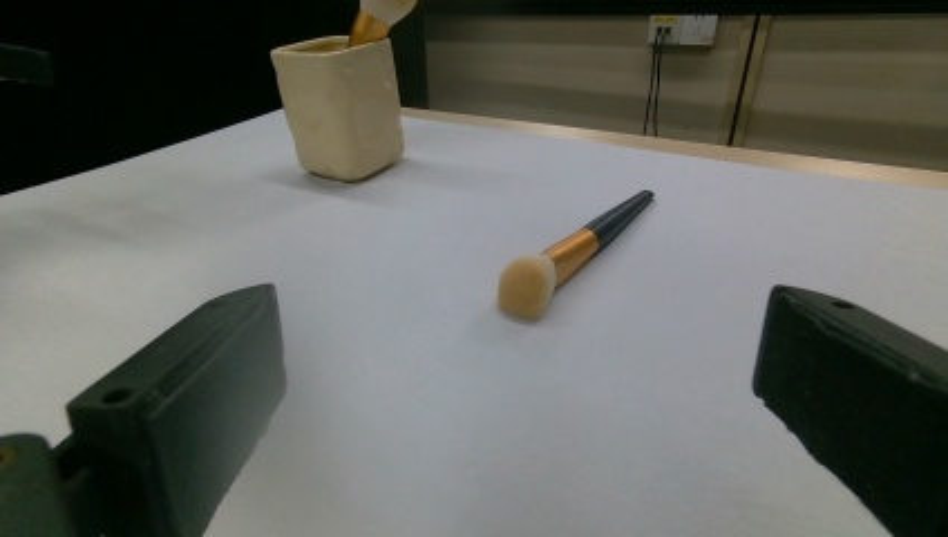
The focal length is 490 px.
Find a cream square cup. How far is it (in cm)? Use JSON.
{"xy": [336, 81], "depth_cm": 37.9}
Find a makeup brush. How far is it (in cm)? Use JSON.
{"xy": [537, 274], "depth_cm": 24.9}
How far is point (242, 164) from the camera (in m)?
0.492
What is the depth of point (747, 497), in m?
0.166
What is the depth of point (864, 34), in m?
1.143
